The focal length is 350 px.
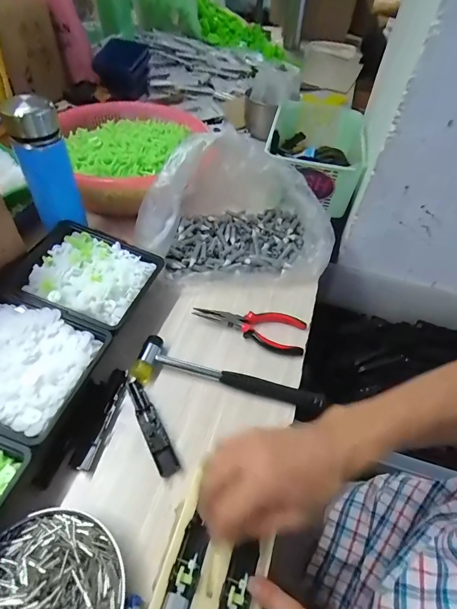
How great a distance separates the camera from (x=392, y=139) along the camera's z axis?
0.528 m

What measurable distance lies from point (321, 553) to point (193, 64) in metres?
1.407

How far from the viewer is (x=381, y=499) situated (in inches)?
17.57

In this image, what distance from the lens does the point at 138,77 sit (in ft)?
3.293

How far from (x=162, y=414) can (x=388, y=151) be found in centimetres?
50.5

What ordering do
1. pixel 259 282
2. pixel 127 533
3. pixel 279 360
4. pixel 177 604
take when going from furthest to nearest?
pixel 259 282 → pixel 279 360 → pixel 127 533 → pixel 177 604

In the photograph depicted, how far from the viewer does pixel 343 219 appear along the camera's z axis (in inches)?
27.07

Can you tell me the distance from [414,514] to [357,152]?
744 millimetres

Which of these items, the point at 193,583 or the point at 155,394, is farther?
the point at 155,394

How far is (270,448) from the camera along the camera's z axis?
0.950 feet

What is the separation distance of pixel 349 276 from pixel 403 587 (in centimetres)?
52.7

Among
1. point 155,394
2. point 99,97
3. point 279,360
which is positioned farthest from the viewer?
point 99,97

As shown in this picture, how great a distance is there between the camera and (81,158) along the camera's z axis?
0.621 metres

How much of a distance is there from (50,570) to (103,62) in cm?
115.9

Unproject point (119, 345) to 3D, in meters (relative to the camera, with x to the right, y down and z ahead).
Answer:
(-0.154, 0.059, 0.499)

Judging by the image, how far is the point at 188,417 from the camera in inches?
16.14

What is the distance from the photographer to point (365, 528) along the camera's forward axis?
0.430m

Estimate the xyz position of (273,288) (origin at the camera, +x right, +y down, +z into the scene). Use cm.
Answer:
(7.1, -2.5, 56.1)

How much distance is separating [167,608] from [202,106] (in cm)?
112.1

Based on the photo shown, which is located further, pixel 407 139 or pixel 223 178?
pixel 223 178

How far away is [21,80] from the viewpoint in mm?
916

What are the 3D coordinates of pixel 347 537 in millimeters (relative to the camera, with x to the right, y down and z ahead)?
(145, 284, 430)

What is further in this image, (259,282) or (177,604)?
(259,282)
